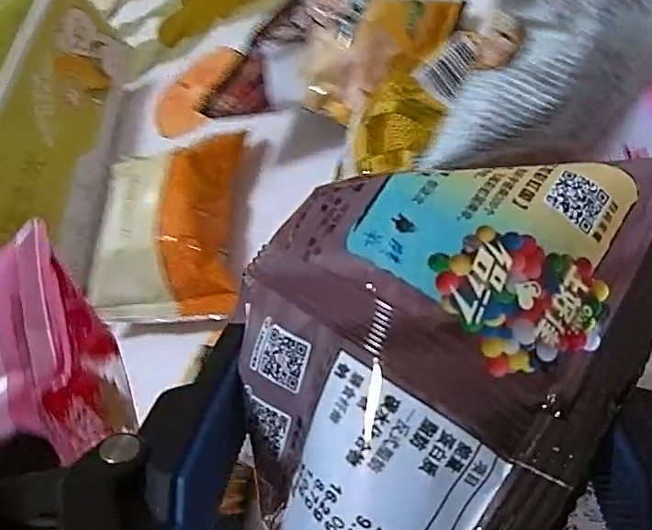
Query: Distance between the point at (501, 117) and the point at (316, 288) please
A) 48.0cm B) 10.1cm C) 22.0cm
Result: B
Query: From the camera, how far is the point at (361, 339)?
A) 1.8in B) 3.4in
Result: B
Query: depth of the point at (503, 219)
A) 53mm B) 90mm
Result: B
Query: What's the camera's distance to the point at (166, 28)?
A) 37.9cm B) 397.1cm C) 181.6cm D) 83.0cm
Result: D
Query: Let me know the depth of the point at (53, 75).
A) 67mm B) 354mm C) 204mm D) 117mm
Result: B
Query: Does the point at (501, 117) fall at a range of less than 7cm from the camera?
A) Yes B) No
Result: B
